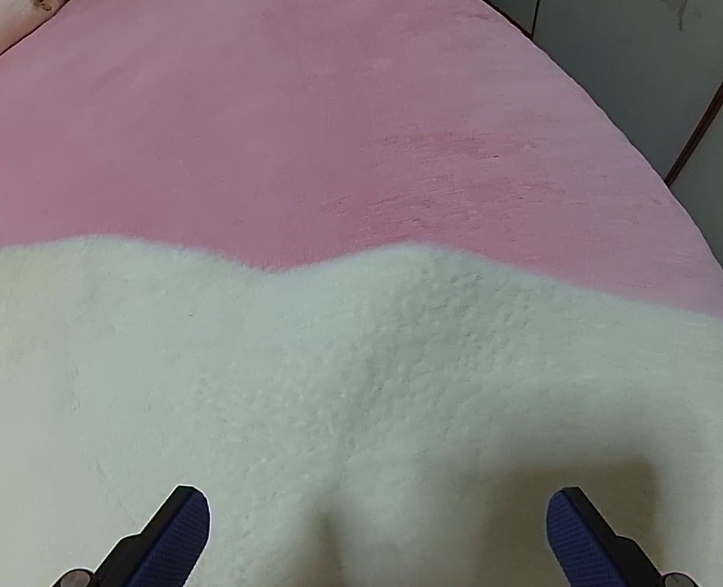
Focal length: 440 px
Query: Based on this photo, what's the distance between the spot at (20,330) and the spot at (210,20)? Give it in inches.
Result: 16.1 in
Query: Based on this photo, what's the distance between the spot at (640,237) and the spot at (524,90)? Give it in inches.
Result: 5.6 in
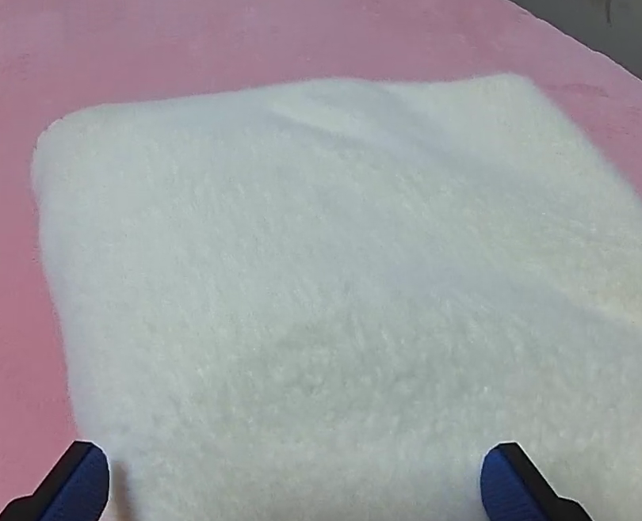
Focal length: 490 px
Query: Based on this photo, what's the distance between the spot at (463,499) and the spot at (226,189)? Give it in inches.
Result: 5.1 in
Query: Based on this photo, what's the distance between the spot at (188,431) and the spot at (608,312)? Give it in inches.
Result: 5.7 in
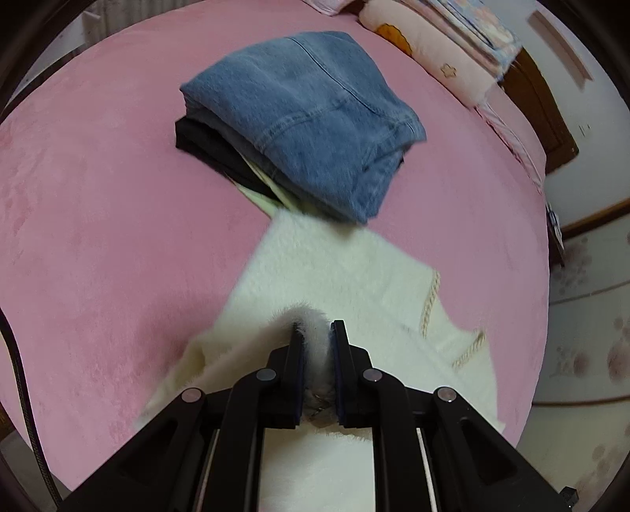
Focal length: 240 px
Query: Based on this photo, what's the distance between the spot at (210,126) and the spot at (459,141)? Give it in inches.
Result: 24.6 in
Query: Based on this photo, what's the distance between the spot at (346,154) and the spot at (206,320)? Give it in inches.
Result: 8.9 in
